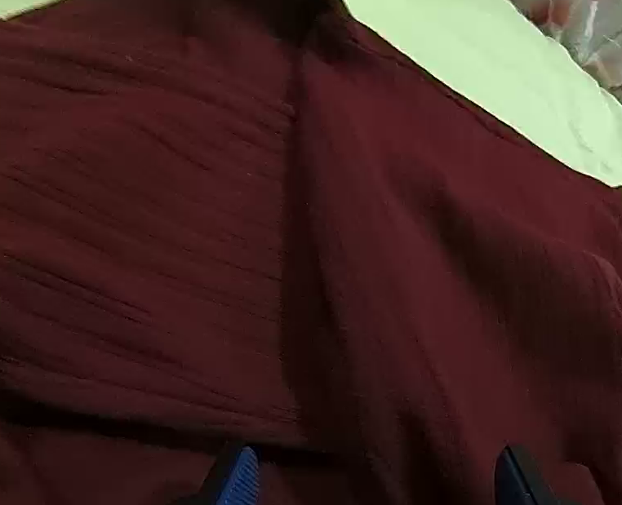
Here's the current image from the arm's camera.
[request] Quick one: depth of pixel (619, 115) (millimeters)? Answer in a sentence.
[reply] Looking through the camera, pixel (619, 115) is about 435 mm away.
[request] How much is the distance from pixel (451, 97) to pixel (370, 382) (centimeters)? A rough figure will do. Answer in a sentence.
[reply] The real-world distance between pixel (451, 97) and pixel (370, 382) is approximately 17 cm.
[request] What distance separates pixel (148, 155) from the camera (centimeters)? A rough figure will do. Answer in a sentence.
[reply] The camera sees pixel (148, 155) at a depth of 17 cm.
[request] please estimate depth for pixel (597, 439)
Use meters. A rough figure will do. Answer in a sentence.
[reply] From the viewpoint of this photo, pixel (597, 439) is 0.17 m away.
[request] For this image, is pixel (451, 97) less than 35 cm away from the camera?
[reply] yep
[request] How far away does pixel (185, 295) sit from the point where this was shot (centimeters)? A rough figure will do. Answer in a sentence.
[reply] The camera is separated from pixel (185, 295) by 16 cm.
